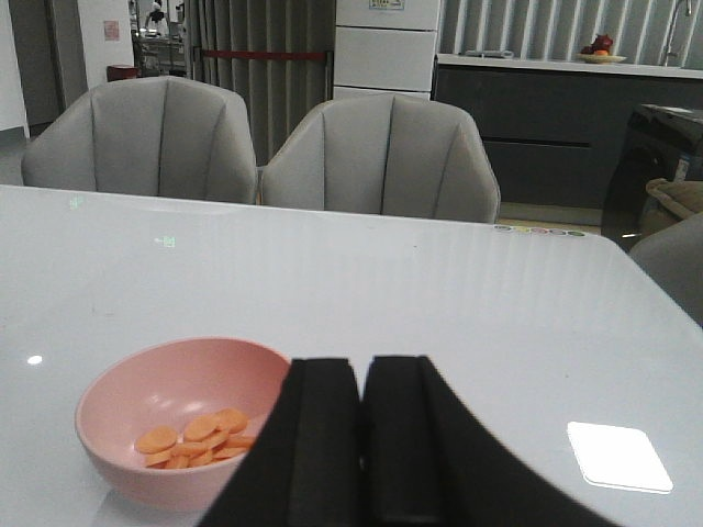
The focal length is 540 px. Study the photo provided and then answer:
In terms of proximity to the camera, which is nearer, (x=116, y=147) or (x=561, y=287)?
(x=561, y=287)

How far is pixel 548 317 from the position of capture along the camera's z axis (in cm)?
58.0

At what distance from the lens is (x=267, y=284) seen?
0.62 m

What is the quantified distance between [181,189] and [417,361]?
112.6 cm

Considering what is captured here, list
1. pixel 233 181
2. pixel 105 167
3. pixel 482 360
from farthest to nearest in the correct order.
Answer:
pixel 105 167 → pixel 233 181 → pixel 482 360

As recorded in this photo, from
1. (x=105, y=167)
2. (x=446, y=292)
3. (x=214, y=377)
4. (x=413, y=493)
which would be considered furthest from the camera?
(x=105, y=167)

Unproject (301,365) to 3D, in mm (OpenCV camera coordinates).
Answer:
(-11, 22, 105)

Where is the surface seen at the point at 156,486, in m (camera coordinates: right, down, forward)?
(-0.108, 0.128, 0.295)

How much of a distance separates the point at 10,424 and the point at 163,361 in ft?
0.37

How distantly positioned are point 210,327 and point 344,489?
1.557ft

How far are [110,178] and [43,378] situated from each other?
803 millimetres

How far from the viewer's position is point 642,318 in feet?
1.93

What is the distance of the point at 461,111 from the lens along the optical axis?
1103 mm

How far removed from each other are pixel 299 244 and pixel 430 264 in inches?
7.16

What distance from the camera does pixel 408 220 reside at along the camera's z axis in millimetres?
858

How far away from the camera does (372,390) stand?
102mm

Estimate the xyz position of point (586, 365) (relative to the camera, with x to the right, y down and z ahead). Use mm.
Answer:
(211, 104, 498)

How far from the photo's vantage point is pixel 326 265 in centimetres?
67.8

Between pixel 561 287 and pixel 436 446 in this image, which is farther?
pixel 561 287

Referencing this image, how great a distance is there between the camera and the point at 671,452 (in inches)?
15.59

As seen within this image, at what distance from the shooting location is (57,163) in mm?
1090

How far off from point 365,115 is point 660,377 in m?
0.79

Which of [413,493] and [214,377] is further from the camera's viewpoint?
[214,377]
